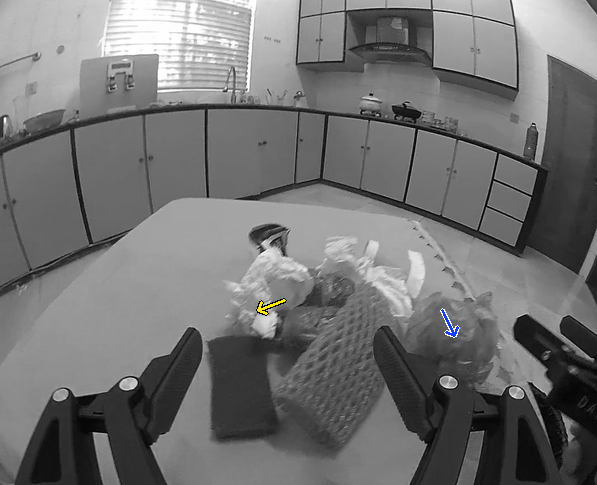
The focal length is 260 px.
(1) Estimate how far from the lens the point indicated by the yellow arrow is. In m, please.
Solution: 0.201 metres
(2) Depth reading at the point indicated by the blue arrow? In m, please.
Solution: 0.141 metres
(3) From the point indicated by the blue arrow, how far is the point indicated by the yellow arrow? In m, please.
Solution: 0.147 metres
